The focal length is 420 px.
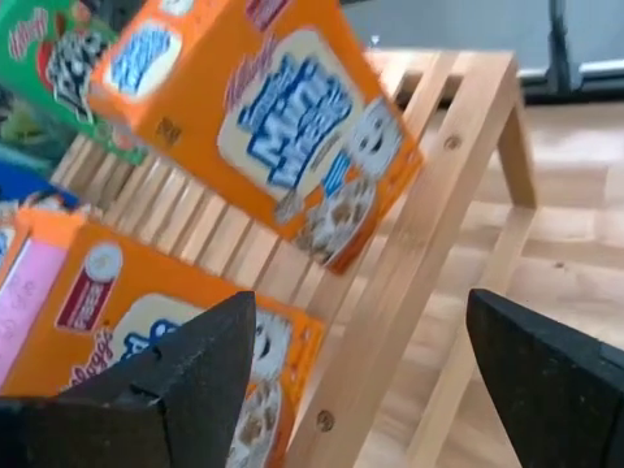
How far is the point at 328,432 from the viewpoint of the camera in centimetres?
17.9

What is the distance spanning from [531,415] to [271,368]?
0.352ft

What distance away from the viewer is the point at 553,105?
1.182 feet

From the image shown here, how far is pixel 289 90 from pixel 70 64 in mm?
234

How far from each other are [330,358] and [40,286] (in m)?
0.13

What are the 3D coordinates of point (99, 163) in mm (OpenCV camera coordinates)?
(-192, -64, 388)

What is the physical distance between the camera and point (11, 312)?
99 mm

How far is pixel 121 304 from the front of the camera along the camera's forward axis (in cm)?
11.4

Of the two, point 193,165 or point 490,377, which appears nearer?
point 490,377

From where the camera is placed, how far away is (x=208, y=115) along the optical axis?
12.2 centimetres

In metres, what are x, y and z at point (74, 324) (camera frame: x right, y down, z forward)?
(-0.058, 0.022, 0.105)

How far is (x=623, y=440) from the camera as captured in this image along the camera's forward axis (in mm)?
56

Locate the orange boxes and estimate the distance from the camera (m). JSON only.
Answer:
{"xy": [267, 117], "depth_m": 0.134}

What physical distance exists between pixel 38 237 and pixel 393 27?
6.272ft

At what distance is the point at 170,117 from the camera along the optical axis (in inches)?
4.56

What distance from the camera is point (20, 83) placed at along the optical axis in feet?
0.91

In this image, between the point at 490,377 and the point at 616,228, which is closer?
the point at 490,377

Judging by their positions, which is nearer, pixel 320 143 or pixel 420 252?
pixel 320 143
